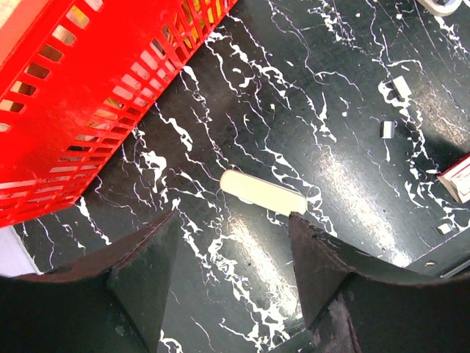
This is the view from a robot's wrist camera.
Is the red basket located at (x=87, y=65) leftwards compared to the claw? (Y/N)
Y
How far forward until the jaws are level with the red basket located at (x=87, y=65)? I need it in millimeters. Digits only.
136
